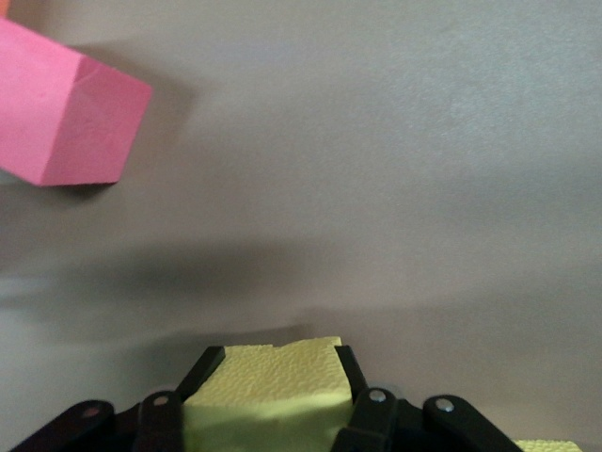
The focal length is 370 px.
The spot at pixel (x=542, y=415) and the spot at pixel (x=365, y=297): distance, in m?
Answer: About 0.124 meters.
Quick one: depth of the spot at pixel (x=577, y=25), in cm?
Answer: Looks like 18.1 centimeters.
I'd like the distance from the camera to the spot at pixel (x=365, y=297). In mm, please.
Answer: About 210 millimeters from the camera.
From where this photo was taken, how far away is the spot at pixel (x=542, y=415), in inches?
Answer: It's about 8.2 inches away.
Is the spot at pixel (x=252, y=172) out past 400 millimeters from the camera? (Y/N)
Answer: N
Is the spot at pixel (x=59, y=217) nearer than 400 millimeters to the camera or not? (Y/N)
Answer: Y
